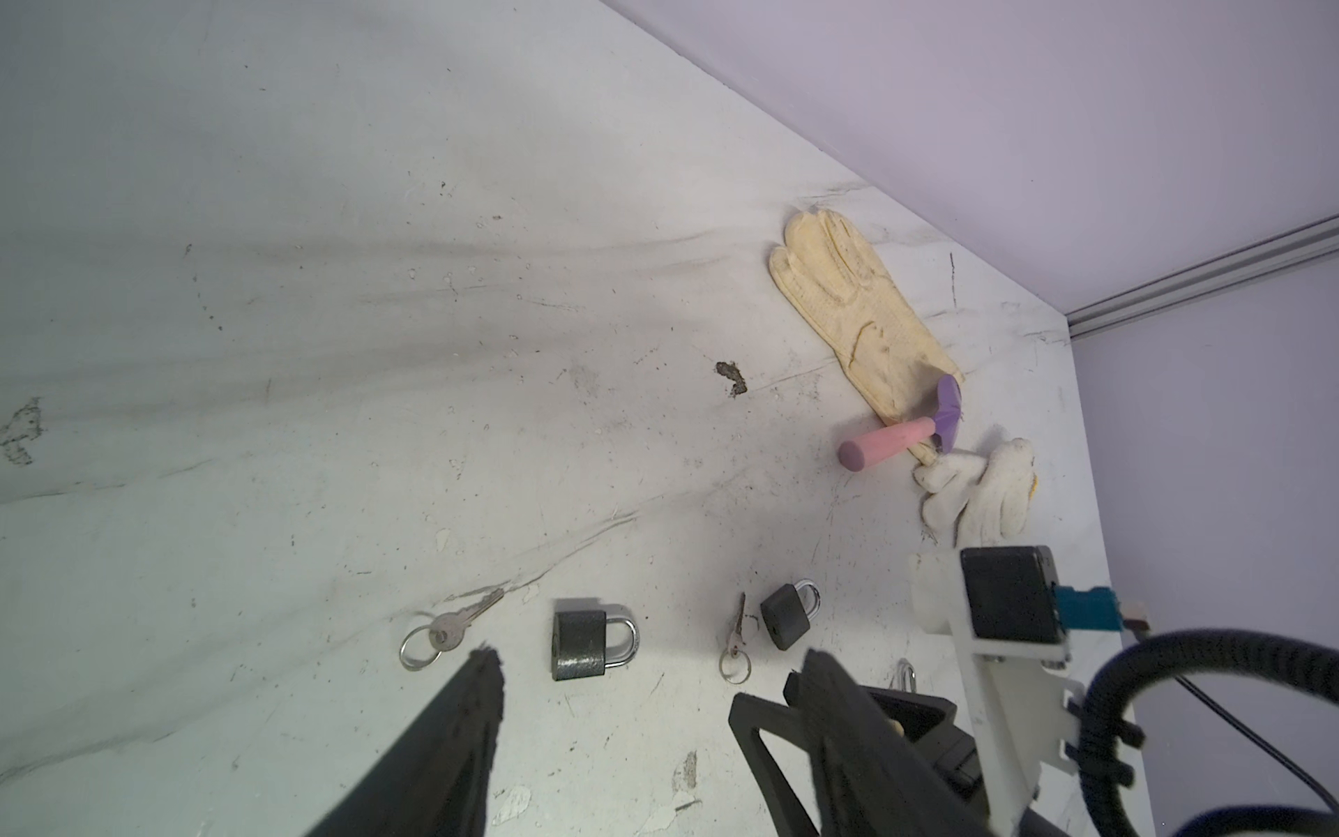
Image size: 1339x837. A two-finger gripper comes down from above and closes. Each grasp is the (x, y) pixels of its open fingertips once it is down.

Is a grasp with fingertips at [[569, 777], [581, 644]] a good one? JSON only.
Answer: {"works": false, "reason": "finger_hits_object"}

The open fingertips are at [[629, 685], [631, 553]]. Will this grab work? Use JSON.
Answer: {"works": false, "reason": "slips"}

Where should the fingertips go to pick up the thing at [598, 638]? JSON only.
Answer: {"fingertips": [[594, 695], [600, 588]]}

